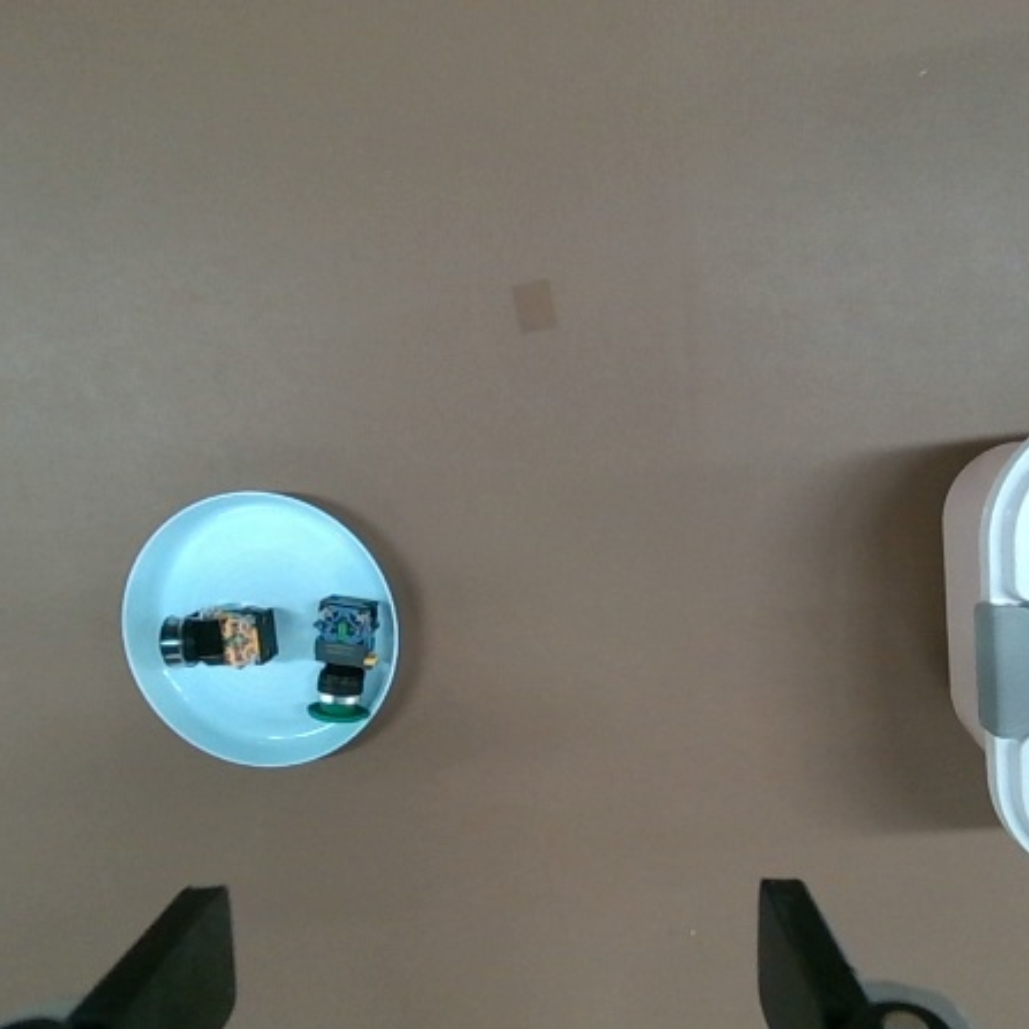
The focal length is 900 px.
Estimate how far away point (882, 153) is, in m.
0.53
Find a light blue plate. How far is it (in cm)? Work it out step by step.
Position in the image: (245, 546)
Endpoints: (260, 493), (260, 765)
Apparent size = 765 - 493 = 272 px
True size ≈ 18.3 cm
Depth = focal length · true size / apparent size = 900 · 18.3 / 272 = 60.6 cm
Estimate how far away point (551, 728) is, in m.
0.60
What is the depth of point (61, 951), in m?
0.65
